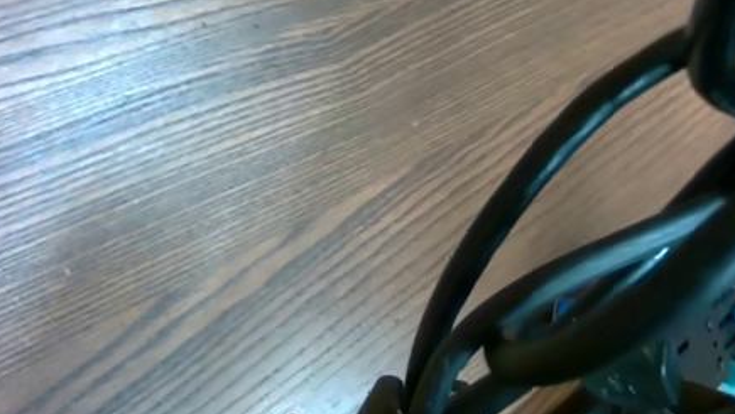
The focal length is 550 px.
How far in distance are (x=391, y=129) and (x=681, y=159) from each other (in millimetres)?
265

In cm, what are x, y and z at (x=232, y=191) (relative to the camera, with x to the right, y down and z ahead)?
(-6.8, -0.8, 29.1)

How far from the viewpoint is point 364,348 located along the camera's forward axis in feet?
1.05

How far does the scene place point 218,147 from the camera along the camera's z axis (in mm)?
288

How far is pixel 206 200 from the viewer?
28.7 centimetres

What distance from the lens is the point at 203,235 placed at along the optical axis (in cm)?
28.6

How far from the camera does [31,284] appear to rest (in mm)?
259

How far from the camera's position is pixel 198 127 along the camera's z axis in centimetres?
28.4

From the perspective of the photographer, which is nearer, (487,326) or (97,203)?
(487,326)

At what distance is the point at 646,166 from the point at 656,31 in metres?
0.11

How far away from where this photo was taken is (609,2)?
1.284 ft

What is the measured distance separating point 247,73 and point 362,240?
0.11 meters

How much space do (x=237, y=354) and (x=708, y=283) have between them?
265mm

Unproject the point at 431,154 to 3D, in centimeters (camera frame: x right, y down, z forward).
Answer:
(4.0, -3.2, 33.6)

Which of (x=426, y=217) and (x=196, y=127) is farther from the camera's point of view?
(x=426, y=217)

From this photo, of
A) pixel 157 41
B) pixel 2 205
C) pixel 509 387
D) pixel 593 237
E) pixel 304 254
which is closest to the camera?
pixel 509 387

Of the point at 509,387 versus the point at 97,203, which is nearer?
the point at 509,387

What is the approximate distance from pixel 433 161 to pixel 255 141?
0.350 ft

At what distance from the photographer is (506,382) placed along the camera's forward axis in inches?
3.12

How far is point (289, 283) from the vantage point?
30.4cm

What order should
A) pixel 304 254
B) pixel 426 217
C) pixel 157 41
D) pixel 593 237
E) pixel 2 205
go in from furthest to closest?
1. pixel 593 237
2. pixel 426 217
3. pixel 304 254
4. pixel 157 41
5. pixel 2 205

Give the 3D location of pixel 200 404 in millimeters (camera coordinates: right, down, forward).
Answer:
(-84, 100, 287)

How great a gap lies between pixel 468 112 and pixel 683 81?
216mm
